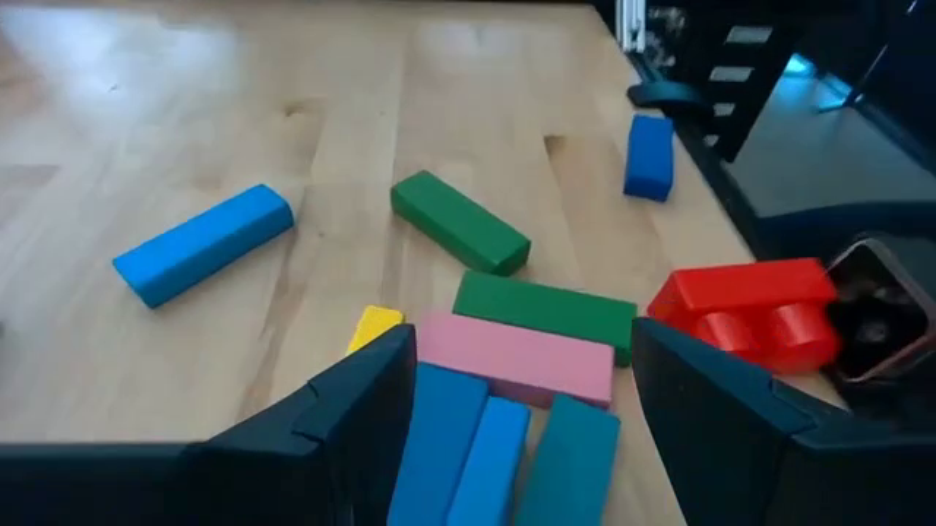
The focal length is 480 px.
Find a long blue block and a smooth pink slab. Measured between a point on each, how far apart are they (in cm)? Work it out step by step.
Long blue block: at (648, 173), depth ≈ 26.1 cm
Smooth pink slab: at (534, 364), depth ≈ 17.3 cm
Gap across the image ≈ 11.5 cm
Depth gap = 26.1 - 17.3 = 8.8 cm
Straight-line distance = √(gap across the image² + depth gap²) = √(11.5² + 8.8²) = 14.5 cm
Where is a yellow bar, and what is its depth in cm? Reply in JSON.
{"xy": [378, 313], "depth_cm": 17.3}
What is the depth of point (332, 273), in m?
0.218
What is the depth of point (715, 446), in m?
0.072
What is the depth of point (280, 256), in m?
0.224
